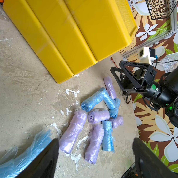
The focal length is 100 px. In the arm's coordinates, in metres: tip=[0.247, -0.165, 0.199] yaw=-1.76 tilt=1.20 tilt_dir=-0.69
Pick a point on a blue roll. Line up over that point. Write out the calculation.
Blue roll: at (21, 155)
Where the gripper would land: (24, 144)
Gap right in the image ≈ -0.009 m
Gap up in the image ≈ -0.016 m
Image right, in the arm's axes = (cos(yaw), sin(yaw)) = (cos(-1.76), sin(-1.76)) = (-0.188, -0.982)
Image up, in the arm's axes = (-sin(yaw), cos(yaw)) = (0.982, -0.188)
Move = gap right * image right + gap up * image up = -0.009 * (-0.188, -0.982) + (-0.016) * (0.982, -0.188) = (-0.014, 0.012) m
Goal = tip + move = (0.247, -0.165) + (-0.014, 0.012) = (0.233, -0.153) m
Length of the move = sqrt((-0.014)^2 + 0.012^2) = 0.018 m
Lined up before the move (within 0.02 m)? 0.018 < 0.02, so yes
